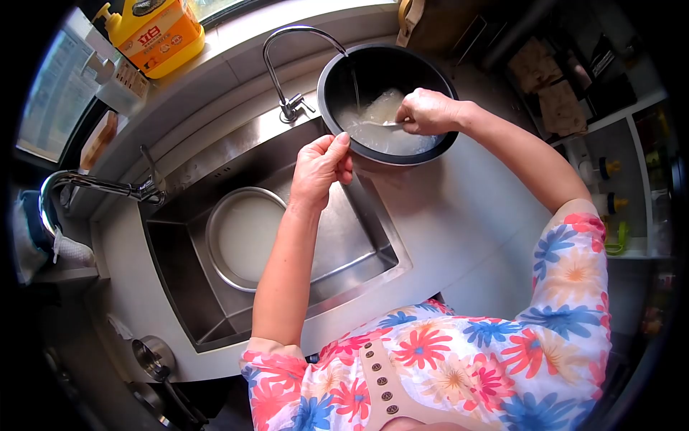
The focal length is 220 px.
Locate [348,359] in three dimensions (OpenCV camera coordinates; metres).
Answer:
(0.001, 0.201, 0.244)

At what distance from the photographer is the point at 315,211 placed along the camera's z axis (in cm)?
28.5

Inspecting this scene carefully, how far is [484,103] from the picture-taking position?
488 mm

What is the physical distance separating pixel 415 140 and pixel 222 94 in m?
0.422

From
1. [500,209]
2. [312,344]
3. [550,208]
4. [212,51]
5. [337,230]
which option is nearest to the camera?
[550,208]

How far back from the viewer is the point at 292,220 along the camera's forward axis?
0.269 metres

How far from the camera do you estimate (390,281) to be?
430mm

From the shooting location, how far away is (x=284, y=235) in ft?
0.878

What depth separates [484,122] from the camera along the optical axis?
21.9 centimetres

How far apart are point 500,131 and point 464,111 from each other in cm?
5.3

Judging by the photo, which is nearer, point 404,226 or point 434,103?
point 434,103

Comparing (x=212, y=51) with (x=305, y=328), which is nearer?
(x=212, y=51)

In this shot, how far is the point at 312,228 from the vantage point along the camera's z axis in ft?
0.944

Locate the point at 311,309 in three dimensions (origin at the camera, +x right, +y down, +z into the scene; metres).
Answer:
(-0.074, 0.207, 0.414)

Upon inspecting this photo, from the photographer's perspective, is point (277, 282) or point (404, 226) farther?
point (404, 226)

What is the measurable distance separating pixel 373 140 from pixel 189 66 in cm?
40.0

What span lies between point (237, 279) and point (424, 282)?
47.0cm

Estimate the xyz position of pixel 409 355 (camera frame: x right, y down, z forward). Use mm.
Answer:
(71, 172, 210)

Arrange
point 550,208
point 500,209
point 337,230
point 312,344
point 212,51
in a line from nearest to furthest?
point 550,208 < point 212,51 < point 312,344 < point 500,209 < point 337,230

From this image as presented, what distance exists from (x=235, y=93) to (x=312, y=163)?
12.96 inches

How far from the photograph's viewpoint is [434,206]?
448mm

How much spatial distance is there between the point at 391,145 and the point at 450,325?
1.015ft

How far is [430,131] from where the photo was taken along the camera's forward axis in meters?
0.275
